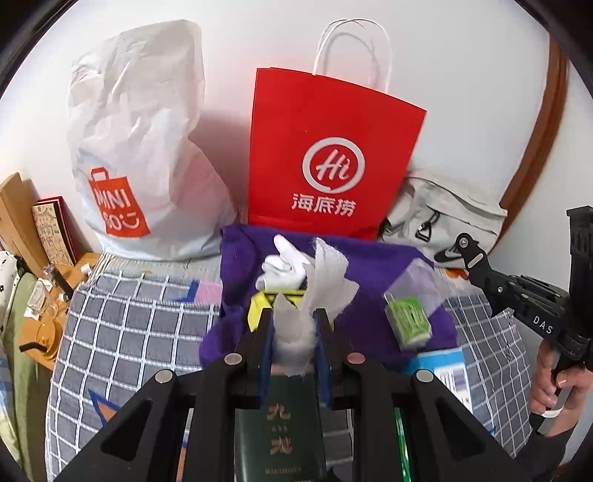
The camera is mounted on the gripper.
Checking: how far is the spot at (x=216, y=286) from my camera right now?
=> 313 millimeters.
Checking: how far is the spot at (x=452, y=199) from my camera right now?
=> 333 millimeters.
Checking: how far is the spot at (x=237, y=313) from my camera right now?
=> 257 millimeters.
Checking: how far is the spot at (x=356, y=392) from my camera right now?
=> 65 millimeters.
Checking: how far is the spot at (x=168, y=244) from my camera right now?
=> 279 millimeters.
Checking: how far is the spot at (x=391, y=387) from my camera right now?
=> 64 millimeters.
